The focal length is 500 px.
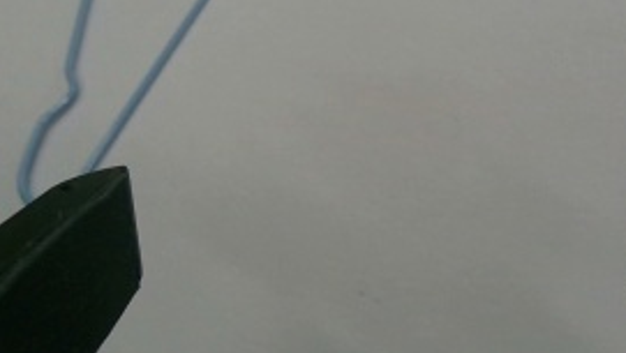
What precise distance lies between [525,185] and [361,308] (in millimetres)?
89

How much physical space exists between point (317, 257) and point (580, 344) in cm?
10.5

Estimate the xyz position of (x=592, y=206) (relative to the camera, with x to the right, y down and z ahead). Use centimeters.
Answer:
(11.9, 1.3, 20.7)

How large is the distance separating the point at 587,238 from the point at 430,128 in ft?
0.271

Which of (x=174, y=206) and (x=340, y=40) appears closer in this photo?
(x=174, y=206)

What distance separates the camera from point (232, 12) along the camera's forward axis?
294mm

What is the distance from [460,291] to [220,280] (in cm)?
9.8

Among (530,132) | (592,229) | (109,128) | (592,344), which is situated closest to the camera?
(592,344)

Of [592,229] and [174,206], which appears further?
[174,206]

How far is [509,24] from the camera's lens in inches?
10.39

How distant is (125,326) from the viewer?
20.8 centimetres

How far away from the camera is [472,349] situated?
0.610ft

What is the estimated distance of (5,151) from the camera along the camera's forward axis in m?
0.262

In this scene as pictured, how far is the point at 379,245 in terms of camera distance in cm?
21.0

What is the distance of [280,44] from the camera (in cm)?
27.6

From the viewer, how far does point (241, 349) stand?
19.7 centimetres

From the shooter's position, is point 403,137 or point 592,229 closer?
point 592,229

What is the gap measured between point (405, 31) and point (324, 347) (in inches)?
6.69

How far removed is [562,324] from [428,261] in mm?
54

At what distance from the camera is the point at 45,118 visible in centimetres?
27.0

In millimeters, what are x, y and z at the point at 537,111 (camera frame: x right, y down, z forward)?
(107, -31, 233)

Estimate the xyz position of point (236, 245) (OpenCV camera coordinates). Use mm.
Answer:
(-32, 30, 219)

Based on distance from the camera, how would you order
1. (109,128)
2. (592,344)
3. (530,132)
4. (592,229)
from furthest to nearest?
1. (109,128)
2. (530,132)
3. (592,229)
4. (592,344)
